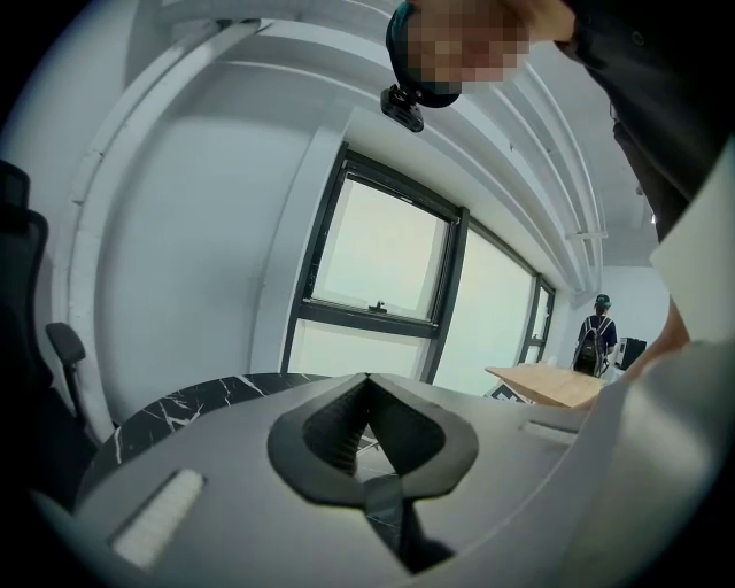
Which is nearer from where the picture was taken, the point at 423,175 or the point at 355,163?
the point at 355,163

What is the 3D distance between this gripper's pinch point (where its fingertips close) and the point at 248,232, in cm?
56.4

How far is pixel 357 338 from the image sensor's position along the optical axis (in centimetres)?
97.6

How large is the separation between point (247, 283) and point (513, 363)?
8.717ft

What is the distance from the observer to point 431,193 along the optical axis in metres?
1.009

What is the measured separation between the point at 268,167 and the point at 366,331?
0.901 meters

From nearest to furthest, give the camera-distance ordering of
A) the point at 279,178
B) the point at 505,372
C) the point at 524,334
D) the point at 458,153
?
the point at 279,178
the point at 458,153
the point at 505,372
the point at 524,334

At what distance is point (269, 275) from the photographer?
486 mm

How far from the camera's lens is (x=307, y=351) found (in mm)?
888

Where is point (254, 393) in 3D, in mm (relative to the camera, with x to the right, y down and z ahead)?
(-299, 274, 373)

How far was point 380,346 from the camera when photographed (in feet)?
3.377

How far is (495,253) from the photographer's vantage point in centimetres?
134.0

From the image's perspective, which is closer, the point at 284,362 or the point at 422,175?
the point at 284,362

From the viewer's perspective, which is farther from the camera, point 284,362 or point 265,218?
point 284,362

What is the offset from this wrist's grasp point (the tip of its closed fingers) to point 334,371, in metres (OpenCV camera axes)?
(-0.196, 0.422, 0.842)

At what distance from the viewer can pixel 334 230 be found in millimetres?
891

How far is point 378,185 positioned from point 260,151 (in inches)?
24.81

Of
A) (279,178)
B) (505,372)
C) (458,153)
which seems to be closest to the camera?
(279,178)

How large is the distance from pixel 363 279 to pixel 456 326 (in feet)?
2.667

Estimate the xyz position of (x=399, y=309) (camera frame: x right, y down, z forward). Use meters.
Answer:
(0.202, 0.118, 1.068)

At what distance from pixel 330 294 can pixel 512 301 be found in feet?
6.002

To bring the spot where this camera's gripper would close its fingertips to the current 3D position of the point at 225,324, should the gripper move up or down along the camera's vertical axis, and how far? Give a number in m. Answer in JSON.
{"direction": "down", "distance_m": 0.054}

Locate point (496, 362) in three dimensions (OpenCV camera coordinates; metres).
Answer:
(1.369, 0.758, 1.500)

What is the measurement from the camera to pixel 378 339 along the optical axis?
101.9 cm

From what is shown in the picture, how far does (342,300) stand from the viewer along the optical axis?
94.7cm

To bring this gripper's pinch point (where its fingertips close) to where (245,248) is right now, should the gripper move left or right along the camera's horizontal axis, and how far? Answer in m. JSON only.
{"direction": "left", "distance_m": 0.382}

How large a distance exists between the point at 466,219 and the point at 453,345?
93.9cm
